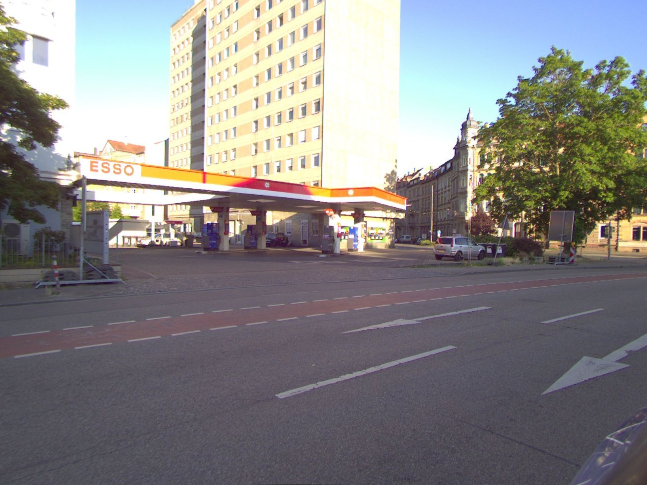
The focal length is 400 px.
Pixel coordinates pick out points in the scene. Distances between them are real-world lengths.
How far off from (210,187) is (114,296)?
11.7 m

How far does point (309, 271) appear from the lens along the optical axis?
16641mm

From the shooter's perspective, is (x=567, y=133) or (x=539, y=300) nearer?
(x=539, y=300)

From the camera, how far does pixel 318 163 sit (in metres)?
41.9

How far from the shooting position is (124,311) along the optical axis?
320 inches

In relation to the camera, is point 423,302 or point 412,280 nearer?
point 423,302

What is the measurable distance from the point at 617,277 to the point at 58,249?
75.8 ft

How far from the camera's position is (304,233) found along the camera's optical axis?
4330cm

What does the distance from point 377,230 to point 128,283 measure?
37.9 meters

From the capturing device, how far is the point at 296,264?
19.8m

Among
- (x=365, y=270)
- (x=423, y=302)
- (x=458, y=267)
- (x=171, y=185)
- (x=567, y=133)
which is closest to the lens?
(x=423, y=302)

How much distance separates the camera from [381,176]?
47603mm

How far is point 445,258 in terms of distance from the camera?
25952 millimetres

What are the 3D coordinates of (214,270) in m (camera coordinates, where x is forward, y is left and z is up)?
(16.27, 4.49, -1.11)

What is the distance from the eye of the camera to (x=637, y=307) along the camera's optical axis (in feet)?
32.0

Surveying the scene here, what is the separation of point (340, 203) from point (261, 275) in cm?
1538

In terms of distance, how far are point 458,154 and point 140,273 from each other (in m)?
76.3

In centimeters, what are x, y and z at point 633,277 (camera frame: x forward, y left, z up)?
(1802, -1313, -142)

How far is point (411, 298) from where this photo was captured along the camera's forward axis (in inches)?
416

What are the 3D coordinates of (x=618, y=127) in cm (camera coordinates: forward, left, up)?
(2933, -2048, 773)

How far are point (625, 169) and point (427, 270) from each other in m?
21.8

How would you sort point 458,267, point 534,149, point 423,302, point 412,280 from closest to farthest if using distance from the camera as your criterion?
1. point 423,302
2. point 412,280
3. point 458,267
4. point 534,149

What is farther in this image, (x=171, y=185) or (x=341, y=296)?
(x=171, y=185)
